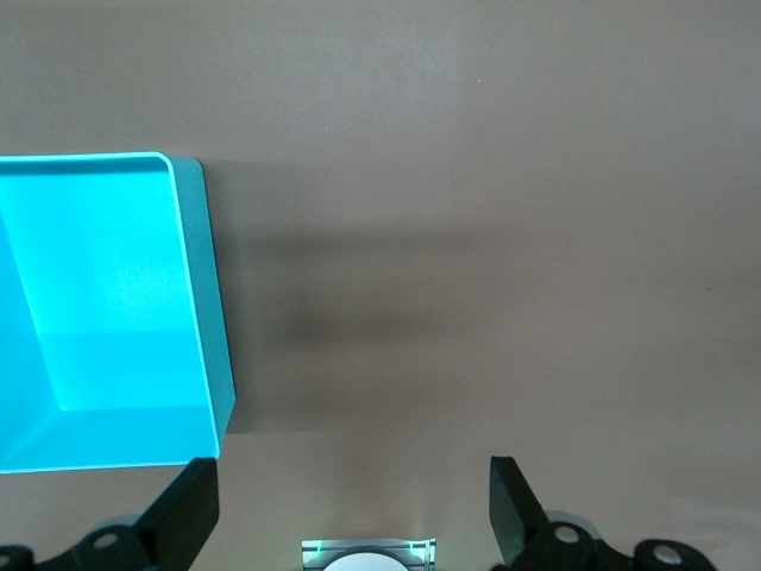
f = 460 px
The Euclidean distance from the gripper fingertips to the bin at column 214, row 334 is 38.7 cm.
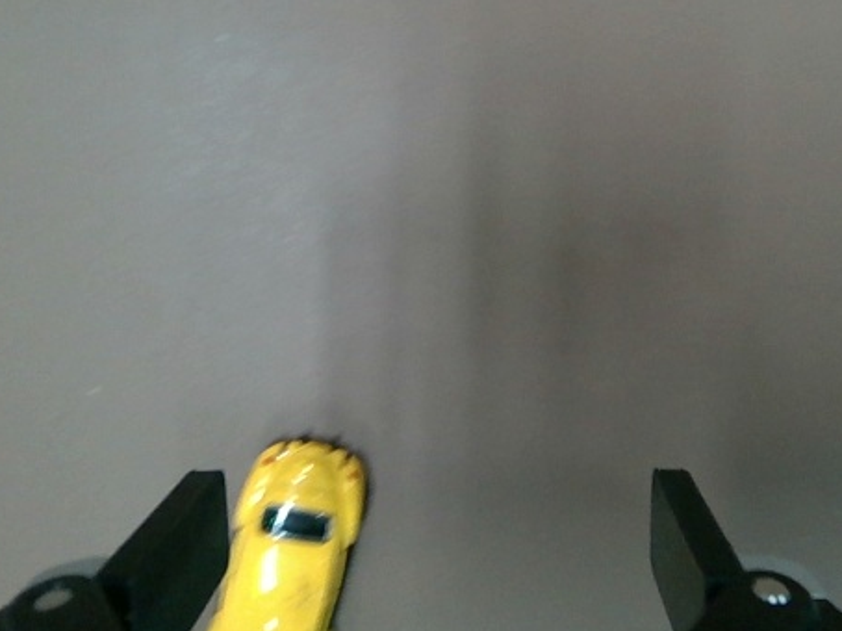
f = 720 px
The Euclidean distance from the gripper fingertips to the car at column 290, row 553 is 12.9 cm.
